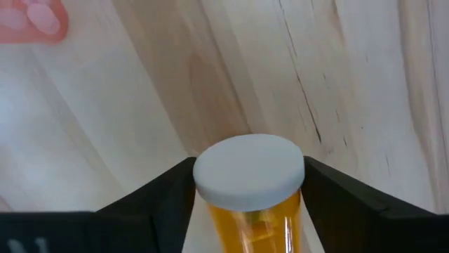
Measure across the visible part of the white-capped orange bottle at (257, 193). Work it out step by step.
True size ≈ 3.8 cm
Edge pixels: (199, 193), (299, 193)
Apparent size = 299 - 199 = 100 px
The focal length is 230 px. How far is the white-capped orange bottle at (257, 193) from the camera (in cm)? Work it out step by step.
Distance = focal length · true size / apparent size = 230 · 3.8 / 100 = 8.7 cm
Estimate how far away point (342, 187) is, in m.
0.07
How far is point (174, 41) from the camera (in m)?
0.10
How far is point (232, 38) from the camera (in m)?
0.10
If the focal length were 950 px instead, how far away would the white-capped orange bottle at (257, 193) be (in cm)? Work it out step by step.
Distance = focal length · true size / apparent size = 950 · 3.8 / 100 = 36.1 cm
